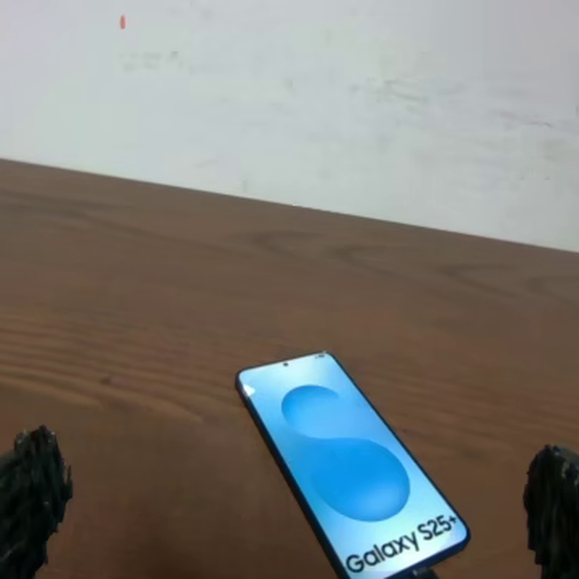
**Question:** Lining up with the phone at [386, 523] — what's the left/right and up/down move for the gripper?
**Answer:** right by 4.7cm, down by 15.4cm

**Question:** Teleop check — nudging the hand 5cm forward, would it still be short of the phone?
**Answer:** yes

